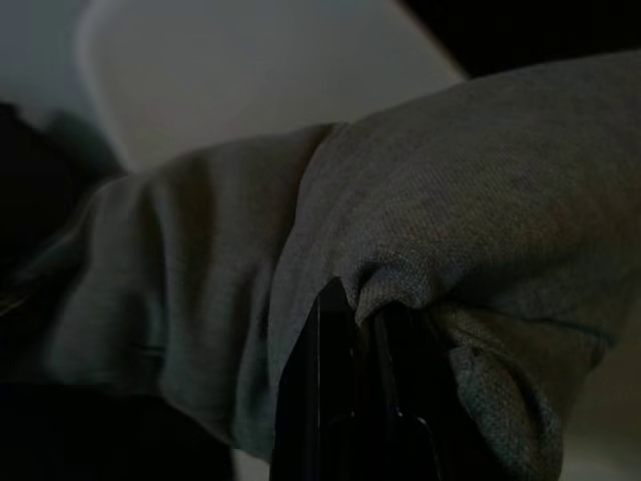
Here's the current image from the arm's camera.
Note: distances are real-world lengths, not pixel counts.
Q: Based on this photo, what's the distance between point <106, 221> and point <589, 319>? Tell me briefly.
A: Straight-line distance, point <106, 221> to point <589, 319>: 0.154 m.
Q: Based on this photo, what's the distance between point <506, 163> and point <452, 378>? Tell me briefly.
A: Straight-line distance, point <506, 163> to point <452, 378>: 0.052 m.
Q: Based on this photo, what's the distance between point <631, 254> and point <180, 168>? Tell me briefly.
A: Straight-line distance, point <631, 254> to point <180, 168>: 0.147 m.
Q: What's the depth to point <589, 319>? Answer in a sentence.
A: Seen from the camera, point <589, 319> lies at a depth of 0.104 m.
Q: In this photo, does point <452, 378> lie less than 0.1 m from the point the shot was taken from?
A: yes
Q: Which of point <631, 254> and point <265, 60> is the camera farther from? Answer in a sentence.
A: In this photo, of point <631, 254> and point <265, 60>, the more distant one is point <265, 60>.
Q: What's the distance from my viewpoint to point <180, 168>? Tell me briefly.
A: The camera is separated from point <180, 168> by 0.159 m.
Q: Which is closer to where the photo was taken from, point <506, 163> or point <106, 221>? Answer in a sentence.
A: Of point <506, 163> and point <106, 221>, nearest the camera position is point <506, 163>.
